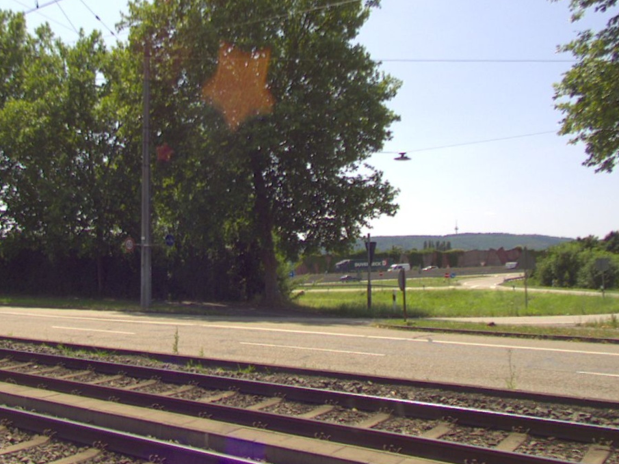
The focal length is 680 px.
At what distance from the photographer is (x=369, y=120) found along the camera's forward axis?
100.0 feet

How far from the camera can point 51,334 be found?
15778mm

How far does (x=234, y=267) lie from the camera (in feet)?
119

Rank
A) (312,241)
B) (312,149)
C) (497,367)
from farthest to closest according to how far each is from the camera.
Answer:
1. (312,241)
2. (312,149)
3. (497,367)

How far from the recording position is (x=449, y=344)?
53.1 feet

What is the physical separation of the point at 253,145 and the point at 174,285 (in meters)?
11.8

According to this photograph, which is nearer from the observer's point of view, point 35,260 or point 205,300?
point 205,300

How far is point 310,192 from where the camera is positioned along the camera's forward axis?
32.4 meters

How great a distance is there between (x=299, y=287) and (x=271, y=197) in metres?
7.15

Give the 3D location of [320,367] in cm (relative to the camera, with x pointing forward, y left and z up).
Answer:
(1099, -15, -208)

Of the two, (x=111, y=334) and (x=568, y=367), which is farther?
(x=111, y=334)

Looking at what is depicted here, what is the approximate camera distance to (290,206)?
3406 cm

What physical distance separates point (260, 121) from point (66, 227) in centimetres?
1173

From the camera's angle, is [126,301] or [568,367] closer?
[568,367]

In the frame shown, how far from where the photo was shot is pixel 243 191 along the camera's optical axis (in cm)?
3022

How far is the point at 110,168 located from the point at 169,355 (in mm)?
28133

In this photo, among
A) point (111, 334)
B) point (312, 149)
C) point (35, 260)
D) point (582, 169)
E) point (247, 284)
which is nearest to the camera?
point (111, 334)

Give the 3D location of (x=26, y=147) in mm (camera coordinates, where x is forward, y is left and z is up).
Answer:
(39865, 17338, 5192)

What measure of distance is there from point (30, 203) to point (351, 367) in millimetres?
34372

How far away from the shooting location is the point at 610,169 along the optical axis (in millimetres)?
19927

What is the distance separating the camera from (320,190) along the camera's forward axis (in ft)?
110

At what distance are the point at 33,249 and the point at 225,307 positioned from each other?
13.0 m

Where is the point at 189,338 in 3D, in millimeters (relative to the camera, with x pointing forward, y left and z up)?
(15822, 2793, -2448)
